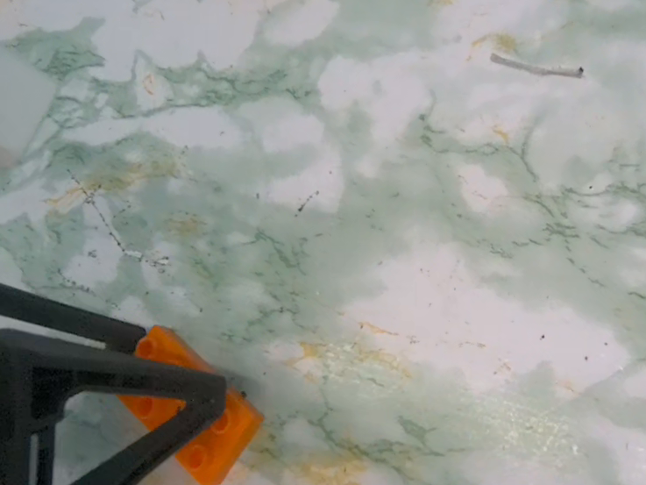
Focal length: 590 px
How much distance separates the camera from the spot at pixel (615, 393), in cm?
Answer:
About 19.5 centimetres
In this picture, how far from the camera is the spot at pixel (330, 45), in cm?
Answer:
About 29.3 centimetres
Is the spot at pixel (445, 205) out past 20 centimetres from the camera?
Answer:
Yep
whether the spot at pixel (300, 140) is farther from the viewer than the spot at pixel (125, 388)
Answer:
Yep
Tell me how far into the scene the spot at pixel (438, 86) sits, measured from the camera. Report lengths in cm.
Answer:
About 26.2 centimetres
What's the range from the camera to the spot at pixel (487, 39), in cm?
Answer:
About 25.9 centimetres
